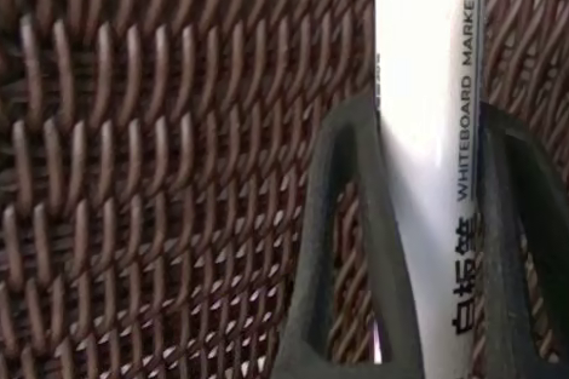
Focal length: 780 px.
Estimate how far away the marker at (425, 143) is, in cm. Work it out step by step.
True size ≈ 1.5 cm
Edges: (383, 143), (476, 143)
Size in pixels = 476 - 383 = 93 px
Depth = focal length · true size / size in pixels = 780 · 1.5 / 93 = 12.6 cm
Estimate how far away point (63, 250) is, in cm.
16.5
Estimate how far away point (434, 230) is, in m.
0.13
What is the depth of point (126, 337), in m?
0.19
